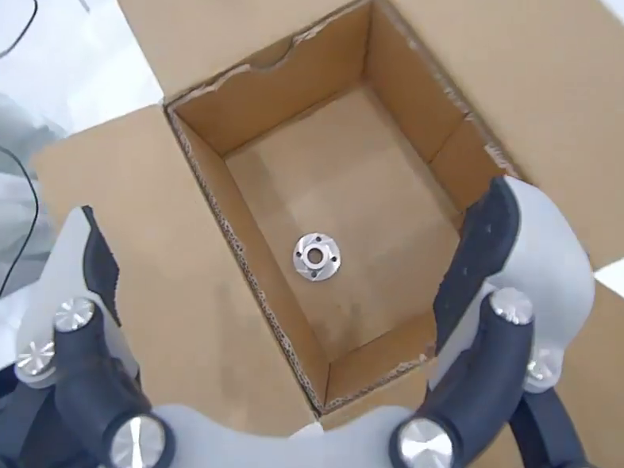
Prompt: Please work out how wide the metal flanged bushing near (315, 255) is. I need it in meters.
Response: It's about 0.056 m across.

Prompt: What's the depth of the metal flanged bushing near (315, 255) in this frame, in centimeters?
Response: It's 45.1 cm away.

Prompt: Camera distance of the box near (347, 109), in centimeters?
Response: 49.5 cm from the camera.

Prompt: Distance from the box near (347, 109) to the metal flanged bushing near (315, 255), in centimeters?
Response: Just about 19.2 cm.

